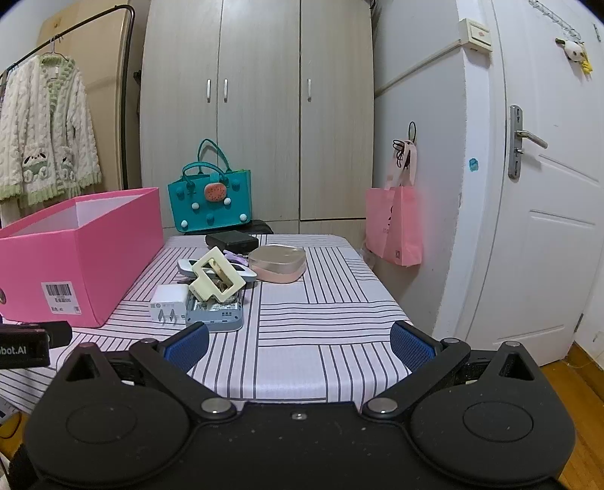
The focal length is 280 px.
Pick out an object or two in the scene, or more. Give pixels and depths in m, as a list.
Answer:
- pink tote [395,230]: 0.936 m
- pink-beige lidded case [278,264]: 0.362 m
- wardrobe [257,113]: 1.090 m
- black case [231,240]: 0.439 m
- white plug charger [169,300]: 0.270 m
- pink open box [81,249]: 0.212 m

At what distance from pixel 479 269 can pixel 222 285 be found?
788 mm

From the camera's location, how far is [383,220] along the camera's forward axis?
1.044 m

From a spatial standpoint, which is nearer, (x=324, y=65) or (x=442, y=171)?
(x=442, y=171)

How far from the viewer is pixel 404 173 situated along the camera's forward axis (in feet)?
3.095

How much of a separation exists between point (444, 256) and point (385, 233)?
291mm

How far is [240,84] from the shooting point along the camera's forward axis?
102.6cm

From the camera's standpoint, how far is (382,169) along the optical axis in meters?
1.221

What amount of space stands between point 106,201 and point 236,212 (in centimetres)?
63.1

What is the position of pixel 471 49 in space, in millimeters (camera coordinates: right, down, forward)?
(489, -592, 504)

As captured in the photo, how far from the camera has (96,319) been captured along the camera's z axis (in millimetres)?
236

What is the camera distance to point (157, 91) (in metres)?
0.955

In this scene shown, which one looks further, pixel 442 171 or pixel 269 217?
pixel 269 217

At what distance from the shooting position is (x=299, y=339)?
256 mm

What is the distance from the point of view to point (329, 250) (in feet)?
1.607

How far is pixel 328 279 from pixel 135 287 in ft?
0.880

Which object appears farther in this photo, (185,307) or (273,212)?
(273,212)

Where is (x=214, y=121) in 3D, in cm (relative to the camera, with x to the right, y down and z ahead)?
(-35.8, -59.5, 106.5)
